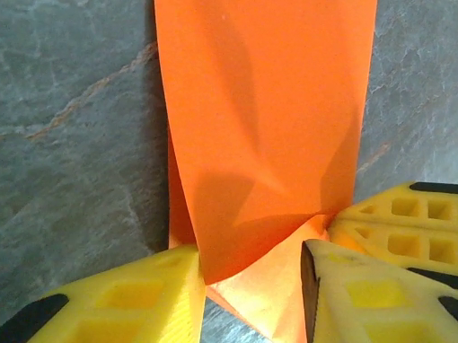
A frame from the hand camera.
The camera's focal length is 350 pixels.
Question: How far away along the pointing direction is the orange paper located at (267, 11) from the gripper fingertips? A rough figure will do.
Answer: 0.04 m

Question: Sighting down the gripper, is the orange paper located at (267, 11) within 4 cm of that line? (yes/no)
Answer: No

